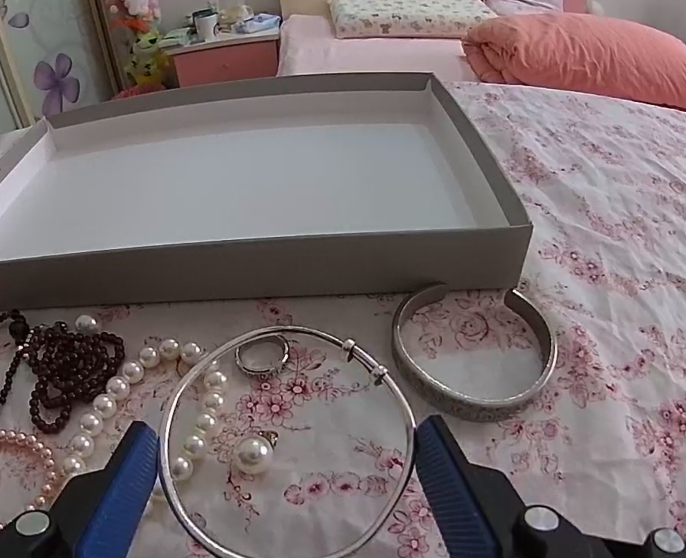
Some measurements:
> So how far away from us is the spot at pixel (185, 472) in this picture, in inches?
5.6
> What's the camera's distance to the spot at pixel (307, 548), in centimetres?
12.7
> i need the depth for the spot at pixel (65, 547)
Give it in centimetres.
6.0
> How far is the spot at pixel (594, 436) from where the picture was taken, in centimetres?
15.0
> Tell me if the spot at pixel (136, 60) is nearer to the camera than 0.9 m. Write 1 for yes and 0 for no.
0
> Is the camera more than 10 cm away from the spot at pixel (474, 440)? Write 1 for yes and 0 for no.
1
